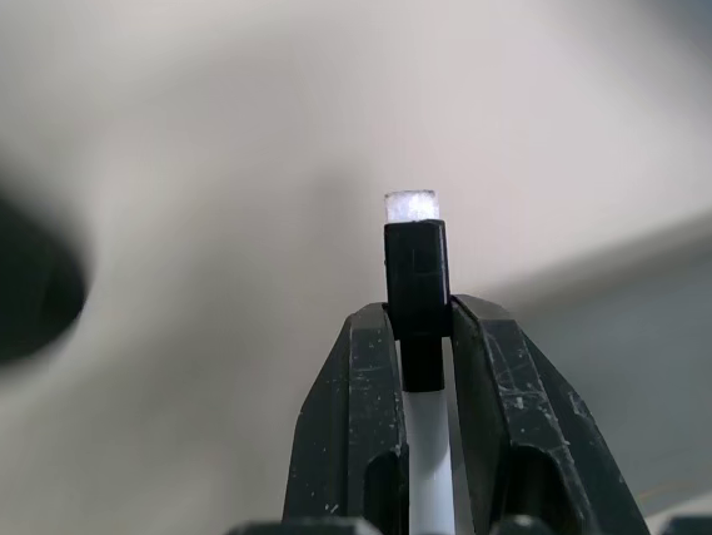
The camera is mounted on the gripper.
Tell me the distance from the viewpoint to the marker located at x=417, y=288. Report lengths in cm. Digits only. 10.0
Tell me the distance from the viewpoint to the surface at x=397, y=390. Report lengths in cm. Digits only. 6.9
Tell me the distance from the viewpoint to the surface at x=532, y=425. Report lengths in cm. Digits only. 6.4
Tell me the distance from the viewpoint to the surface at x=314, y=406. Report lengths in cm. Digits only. 7.0
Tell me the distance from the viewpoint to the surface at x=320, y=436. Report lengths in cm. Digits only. 6.5
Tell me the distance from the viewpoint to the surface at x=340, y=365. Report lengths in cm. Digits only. 7.7
